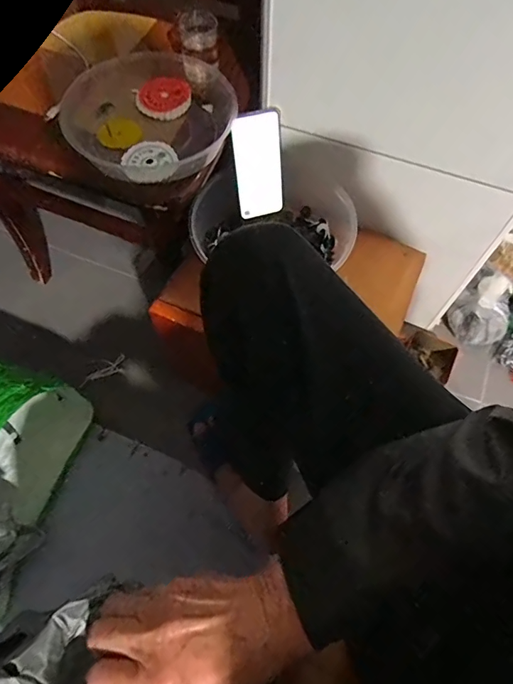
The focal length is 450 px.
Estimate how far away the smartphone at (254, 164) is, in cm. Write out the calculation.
Opposite edges: (254, 111), (260, 217)
Actual size across the line of sight ≈ 16.6 cm
Apparent size = √((260 - 254)² + (217 - 111)²) = 106 px
Depth = focal length · actual size / apparent size = 450 · 16.6 / 106 = 70.5 cm
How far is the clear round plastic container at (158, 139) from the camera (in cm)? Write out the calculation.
Opposite edges: (57, 115), (237, 115)
Actual size across the line of sight ≈ 25.3 cm
Apparent size = 237 - 57 = 180 px
Depth = focal length · actual size / apparent size = 450 · 25.3 / 180 = 63.2 cm
